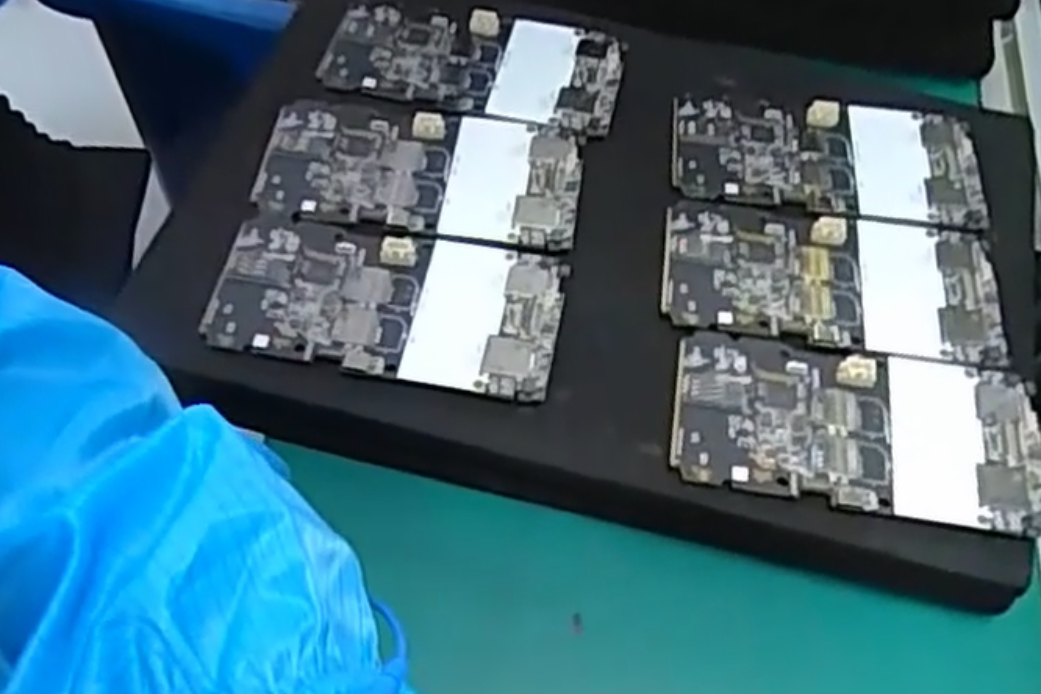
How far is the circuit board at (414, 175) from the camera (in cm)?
42.4
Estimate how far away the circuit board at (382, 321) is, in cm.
39.0
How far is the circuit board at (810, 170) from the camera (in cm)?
44.0
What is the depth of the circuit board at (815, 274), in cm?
40.4
